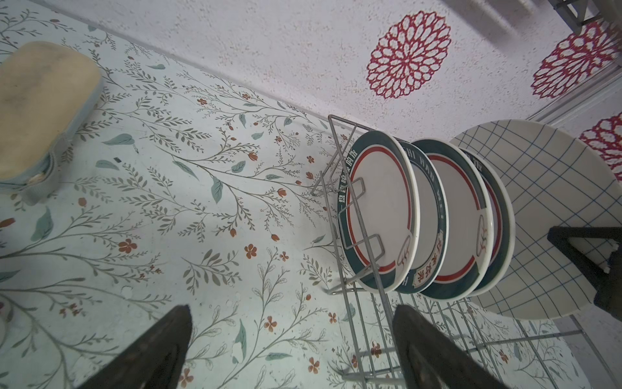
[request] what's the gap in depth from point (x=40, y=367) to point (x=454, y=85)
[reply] 37.1 centimetres
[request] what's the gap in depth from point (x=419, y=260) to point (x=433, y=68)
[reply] 24.6 centimetres
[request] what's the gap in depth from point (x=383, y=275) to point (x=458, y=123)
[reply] 38.0 centimetres
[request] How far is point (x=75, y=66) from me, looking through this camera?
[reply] 24.9 centimetres
